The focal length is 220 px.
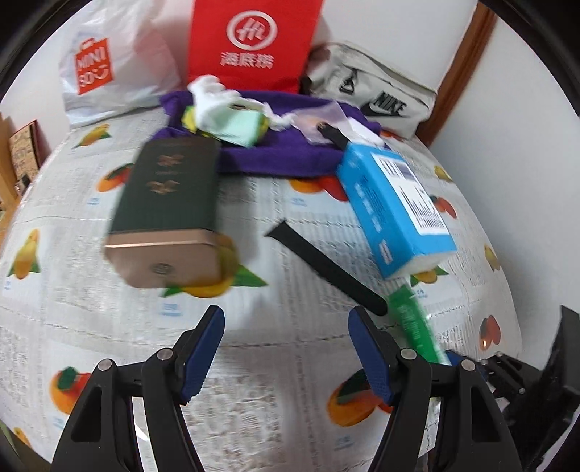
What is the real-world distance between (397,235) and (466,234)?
266 millimetres

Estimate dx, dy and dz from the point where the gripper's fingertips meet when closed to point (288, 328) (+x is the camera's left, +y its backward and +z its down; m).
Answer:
(-0.002, -0.037, 0.025)

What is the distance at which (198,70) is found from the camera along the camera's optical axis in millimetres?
293

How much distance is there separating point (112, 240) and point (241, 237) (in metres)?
0.117

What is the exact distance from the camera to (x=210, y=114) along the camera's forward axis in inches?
8.04

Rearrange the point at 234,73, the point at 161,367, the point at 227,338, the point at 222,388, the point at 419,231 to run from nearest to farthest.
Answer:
1. the point at 161,367
2. the point at 222,388
3. the point at 227,338
4. the point at 419,231
5. the point at 234,73

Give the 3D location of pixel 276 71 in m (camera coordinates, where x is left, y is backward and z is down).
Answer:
(0.020, -0.323, -0.346)

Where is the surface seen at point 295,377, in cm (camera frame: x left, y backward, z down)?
(-0.7, -14.9, 9.4)

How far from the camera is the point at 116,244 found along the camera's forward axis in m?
0.107

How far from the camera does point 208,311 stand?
0.353 feet

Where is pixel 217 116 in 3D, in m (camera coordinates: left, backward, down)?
(0.079, -0.214, -0.157)

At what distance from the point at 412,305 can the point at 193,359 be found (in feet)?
0.579

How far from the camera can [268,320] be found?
0.168m

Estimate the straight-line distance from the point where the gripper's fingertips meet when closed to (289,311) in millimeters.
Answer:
47

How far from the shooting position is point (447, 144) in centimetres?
53.0

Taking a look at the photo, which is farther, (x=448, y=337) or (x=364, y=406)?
(x=448, y=337)

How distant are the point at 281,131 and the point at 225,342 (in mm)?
300

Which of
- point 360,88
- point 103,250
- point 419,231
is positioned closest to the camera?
point 103,250

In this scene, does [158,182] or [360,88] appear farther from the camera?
[360,88]

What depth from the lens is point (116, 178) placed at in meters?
0.203

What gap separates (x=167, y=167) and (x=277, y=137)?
7.88 inches

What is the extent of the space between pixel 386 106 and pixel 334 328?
1.567ft

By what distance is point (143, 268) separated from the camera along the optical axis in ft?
0.428

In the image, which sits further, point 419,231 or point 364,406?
point 419,231

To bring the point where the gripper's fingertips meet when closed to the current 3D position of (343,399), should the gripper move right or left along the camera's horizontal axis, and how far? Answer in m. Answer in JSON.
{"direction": "right", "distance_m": 0.046}

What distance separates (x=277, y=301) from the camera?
178 mm

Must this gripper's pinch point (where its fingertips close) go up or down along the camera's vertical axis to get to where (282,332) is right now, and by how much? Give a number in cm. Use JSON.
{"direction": "down", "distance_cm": 2.7}
